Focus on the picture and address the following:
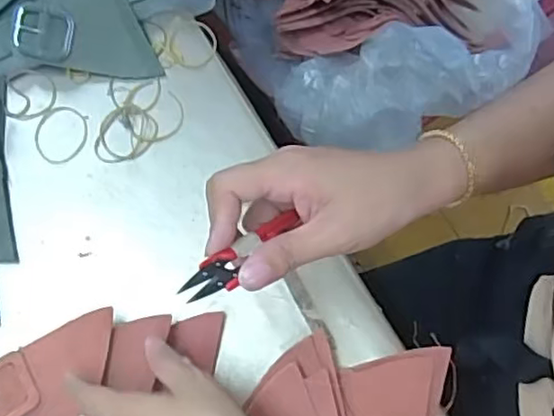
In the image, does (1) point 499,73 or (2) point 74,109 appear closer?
(2) point 74,109

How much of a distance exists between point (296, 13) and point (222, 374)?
44.0 centimetres

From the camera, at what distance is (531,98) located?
0.38 meters

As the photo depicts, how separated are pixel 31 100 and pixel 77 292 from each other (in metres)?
0.17

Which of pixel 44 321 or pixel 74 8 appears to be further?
pixel 74 8

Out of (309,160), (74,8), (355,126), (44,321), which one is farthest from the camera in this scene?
(355,126)

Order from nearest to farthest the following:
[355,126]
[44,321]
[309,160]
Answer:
[309,160] < [44,321] < [355,126]

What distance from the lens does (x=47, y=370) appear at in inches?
17.21

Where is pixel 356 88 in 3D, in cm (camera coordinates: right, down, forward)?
(8.1, -12.1, 64.1)

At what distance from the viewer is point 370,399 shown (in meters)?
0.44

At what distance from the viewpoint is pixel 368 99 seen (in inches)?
25.06

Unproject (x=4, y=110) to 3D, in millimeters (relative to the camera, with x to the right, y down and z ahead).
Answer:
(-230, -82, 526)

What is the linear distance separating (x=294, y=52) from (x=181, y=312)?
32.6 centimetres

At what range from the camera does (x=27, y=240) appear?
492 mm

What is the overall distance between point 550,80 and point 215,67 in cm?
27.6

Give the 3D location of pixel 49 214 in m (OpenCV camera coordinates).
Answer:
(-0.182, 0.005, 0.497)

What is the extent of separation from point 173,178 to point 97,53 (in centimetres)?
12.8

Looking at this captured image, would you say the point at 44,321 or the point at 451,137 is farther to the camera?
the point at 44,321

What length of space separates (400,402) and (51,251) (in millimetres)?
286

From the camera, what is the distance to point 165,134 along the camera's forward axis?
52.7 cm

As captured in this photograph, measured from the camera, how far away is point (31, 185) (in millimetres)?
503

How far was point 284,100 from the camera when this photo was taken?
26.55 inches

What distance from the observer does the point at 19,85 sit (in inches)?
21.06
